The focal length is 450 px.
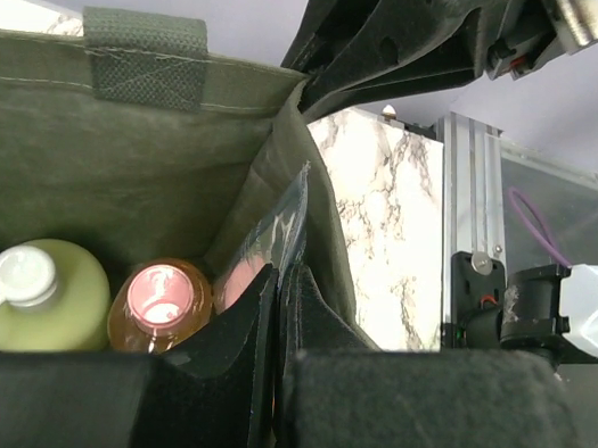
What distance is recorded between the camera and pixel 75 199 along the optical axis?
26.5 centimetres

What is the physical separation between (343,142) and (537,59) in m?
0.408

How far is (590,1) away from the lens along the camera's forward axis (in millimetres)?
80

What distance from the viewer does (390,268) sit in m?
0.500

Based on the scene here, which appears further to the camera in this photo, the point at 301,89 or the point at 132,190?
the point at 132,190

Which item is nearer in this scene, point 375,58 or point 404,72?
point 375,58

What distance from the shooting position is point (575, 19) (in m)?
0.083

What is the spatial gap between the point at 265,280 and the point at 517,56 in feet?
0.326

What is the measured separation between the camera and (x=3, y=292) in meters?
0.226

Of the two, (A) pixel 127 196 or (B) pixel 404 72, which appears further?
(A) pixel 127 196

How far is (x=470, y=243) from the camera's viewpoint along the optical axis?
21.54 inches

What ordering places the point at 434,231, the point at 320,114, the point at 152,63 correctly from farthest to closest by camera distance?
the point at 434,231
the point at 320,114
the point at 152,63

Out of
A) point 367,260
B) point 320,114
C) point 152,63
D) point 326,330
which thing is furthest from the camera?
point 367,260

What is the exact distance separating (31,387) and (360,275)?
0.463 meters

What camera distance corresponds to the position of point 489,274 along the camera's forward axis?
1.737 ft

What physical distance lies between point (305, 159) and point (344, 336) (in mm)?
96

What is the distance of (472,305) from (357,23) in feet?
1.430

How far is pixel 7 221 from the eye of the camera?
10.75 inches

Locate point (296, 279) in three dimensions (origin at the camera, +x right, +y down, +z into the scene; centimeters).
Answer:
(-0.1, 1.5, 12.5)

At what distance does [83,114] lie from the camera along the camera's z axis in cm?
18.5

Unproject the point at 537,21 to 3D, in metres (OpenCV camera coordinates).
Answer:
(0.063, -0.054, 0.115)

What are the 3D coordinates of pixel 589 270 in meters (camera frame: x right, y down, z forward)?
(0.238, 0.038, 0.359)

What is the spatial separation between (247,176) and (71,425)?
0.217 metres
